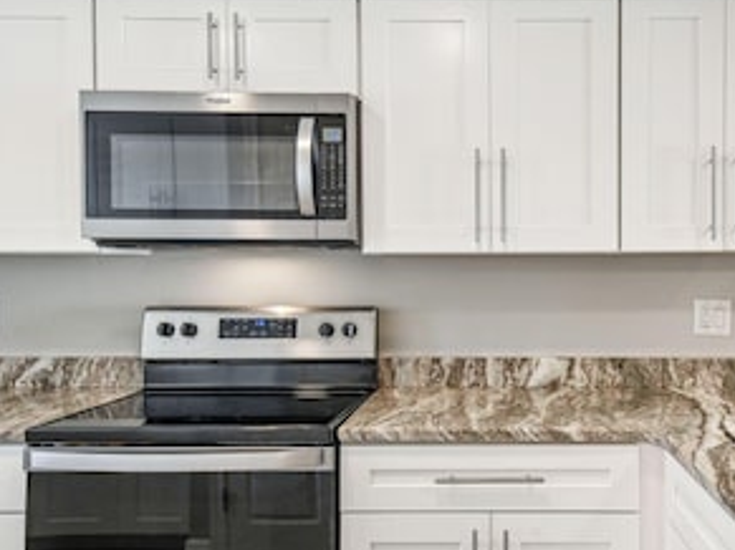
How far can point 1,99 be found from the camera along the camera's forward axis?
8.63 ft

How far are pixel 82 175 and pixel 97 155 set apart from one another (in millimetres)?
81

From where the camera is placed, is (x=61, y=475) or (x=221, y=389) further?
(x=221, y=389)

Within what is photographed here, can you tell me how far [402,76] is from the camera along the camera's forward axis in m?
2.46

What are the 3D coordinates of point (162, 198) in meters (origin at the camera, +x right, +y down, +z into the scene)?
(-0.56, -0.21, 2.47)

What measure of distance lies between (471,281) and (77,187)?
1212 mm

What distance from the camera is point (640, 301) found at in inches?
104

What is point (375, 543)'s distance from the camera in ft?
6.87

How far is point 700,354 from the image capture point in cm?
261

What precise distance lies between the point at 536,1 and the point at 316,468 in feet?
4.74

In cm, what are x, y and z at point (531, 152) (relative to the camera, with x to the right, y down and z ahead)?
(49, -36, 241)

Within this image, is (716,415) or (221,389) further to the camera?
(221,389)

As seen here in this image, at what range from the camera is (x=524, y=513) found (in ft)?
6.70

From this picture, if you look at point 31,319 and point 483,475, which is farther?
point 31,319

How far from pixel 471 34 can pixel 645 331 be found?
3.61 feet

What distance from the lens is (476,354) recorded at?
2.73 m

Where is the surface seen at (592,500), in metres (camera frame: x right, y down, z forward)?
(0.57, 0.57, 2.02)

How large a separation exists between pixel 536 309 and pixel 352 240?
0.70 metres

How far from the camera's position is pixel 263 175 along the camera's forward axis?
8.04ft

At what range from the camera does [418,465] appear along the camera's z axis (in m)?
2.09

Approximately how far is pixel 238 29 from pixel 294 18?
162 millimetres
